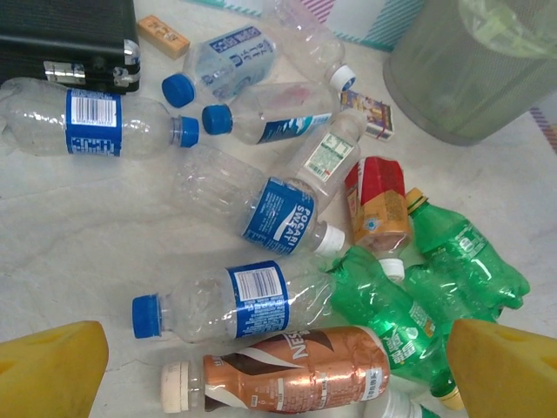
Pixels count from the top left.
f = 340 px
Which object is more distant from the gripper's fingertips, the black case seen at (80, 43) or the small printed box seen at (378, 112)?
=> the small printed box
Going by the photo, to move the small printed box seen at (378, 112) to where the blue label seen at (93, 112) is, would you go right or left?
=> left
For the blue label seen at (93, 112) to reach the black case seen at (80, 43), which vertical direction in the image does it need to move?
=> up
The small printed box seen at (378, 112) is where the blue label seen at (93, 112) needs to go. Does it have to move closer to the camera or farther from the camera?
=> farther
